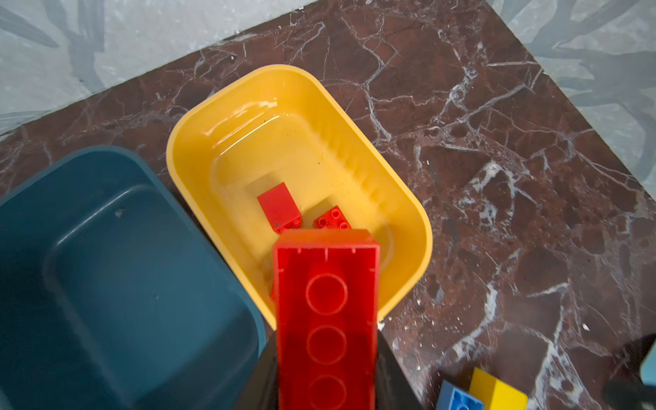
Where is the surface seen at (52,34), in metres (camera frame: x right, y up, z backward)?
(-0.289, 0.167, -0.251)

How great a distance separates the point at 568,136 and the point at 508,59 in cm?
13.4

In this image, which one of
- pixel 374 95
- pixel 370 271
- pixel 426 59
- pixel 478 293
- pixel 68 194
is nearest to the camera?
pixel 370 271

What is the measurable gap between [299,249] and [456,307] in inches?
10.54

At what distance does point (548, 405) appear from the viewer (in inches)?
9.94

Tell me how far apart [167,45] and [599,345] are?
626 millimetres

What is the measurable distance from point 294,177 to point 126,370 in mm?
241

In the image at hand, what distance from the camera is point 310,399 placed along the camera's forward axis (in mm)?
72

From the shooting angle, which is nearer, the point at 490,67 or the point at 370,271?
the point at 370,271

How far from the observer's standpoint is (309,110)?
0.281 metres

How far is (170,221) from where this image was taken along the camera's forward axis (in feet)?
0.853

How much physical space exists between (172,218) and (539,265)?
1.409 feet

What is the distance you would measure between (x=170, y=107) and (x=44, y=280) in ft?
0.688

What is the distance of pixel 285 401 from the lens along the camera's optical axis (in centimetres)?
7.4

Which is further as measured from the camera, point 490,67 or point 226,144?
point 490,67

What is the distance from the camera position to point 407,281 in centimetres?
20.6

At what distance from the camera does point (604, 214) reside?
31.2cm

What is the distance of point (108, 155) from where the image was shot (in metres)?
0.215

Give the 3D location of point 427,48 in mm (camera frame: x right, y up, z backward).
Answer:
(146, 214, -352)

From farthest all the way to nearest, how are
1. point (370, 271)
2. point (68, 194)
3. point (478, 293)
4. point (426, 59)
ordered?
point (426, 59)
point (478, 293)
point (68, 194)
point (370, 271)

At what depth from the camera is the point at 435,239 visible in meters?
0.286

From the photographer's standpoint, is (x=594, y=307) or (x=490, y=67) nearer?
(x=594, y=307)

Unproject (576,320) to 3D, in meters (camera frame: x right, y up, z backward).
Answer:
(0.287, -0.125, -0.276)
